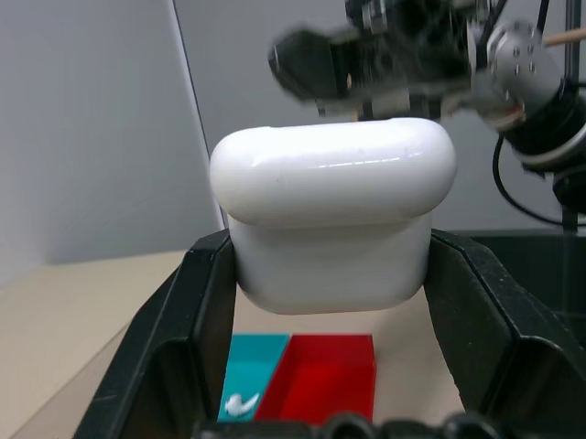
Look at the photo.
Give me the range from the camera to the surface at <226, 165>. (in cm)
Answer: 7.2 cm
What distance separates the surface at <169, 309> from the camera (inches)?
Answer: 2.6 in
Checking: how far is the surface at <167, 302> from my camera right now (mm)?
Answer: 67 mm
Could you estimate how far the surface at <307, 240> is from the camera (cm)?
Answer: 8.4 cm
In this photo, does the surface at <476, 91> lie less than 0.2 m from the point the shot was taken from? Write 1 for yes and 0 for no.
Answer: 0
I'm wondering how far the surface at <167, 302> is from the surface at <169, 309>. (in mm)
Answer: 2 mm
